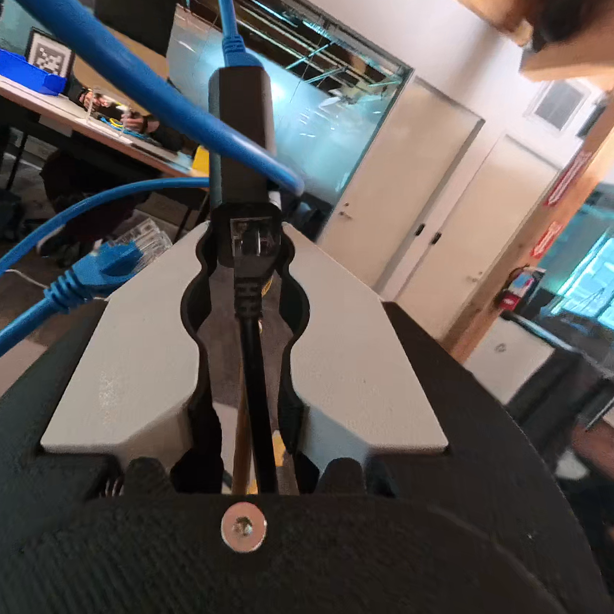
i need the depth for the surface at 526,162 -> 4.46 meters.
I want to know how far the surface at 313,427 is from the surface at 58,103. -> 2.00 meters.
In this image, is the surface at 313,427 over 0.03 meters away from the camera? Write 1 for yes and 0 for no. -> 1
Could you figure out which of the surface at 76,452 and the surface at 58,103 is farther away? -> The surface at 58,103.
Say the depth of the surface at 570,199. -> 3.17 meters.
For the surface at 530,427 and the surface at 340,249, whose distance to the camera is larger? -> The surface at 340,249.
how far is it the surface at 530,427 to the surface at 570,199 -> 2.21 meters.
